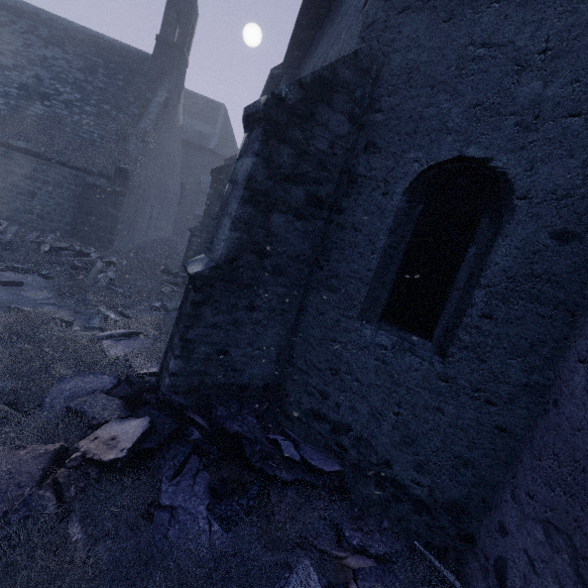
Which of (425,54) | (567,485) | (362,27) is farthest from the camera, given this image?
(362,27)

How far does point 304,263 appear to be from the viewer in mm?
3869

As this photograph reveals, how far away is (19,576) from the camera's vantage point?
1.96 meters

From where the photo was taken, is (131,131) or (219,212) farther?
(131,131)

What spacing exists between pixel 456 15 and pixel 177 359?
15.0 feet

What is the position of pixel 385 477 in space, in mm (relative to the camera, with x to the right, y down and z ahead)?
(960, 1936, 3410)

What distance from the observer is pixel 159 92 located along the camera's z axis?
45.3 feet

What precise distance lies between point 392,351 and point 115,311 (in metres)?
5.92

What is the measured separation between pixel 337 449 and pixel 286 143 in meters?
3.47

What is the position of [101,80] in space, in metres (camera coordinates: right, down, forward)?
(-8.09, -8.96, 13.01)

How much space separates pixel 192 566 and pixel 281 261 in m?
2.79

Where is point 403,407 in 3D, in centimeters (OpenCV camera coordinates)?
(113, 117, 333)

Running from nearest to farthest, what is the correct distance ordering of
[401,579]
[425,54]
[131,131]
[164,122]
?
[401,579]
[425,54]
[131,131]
[164,122]

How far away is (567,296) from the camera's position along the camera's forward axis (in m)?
2.61

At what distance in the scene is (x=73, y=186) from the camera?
1064 centimetres

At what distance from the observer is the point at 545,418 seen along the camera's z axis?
2.56 m

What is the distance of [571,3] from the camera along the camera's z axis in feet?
8.68

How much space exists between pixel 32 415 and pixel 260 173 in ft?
10.9

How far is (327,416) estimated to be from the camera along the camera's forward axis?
3.84 meters

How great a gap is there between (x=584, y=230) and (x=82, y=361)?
5987 mm

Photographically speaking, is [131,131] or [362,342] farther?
[131,131]

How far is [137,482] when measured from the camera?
108 inches

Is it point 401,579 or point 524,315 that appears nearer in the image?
point 524,315
